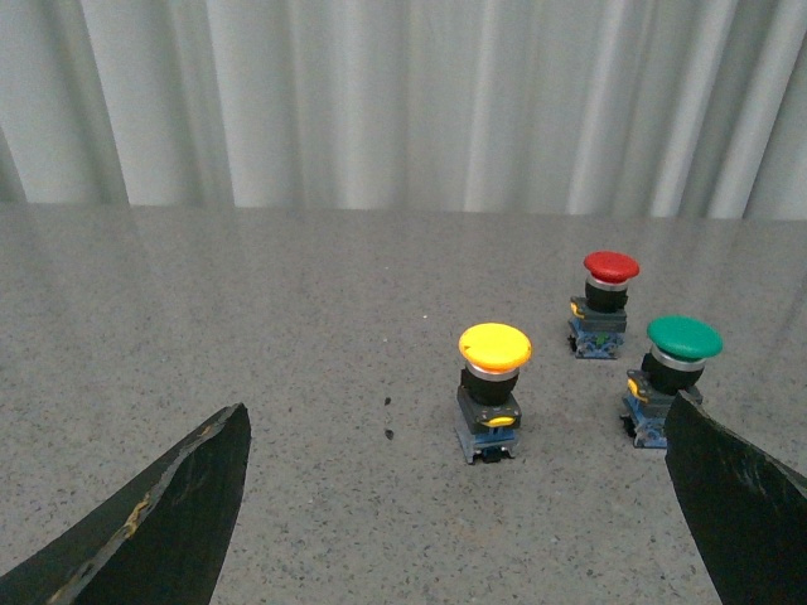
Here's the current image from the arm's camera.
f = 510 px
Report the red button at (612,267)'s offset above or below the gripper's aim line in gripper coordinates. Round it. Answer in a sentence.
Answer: The up/down offset of the red button at (612,267) from the tool axis, in the end effector's frame, is 8 centimetres down.
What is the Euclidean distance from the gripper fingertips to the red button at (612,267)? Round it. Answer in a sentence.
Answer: Distance is 29 centimetres.
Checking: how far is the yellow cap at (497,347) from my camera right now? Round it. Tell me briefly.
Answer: 27 centimetres.
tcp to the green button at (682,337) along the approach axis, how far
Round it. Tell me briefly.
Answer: Approximately 15 centimetres.
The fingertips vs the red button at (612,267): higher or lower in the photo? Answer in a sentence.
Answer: The fingertips are lower in the photo.
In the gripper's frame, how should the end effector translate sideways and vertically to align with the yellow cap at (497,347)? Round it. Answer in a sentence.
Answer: It's 4 centimetres right and 8 centimetres down in the gripper's frame.
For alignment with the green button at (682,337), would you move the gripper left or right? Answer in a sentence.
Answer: Pretty sure it's right.
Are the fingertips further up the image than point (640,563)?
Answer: Yes.
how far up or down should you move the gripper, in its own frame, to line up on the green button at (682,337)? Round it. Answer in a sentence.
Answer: It's 8 centimetres down.
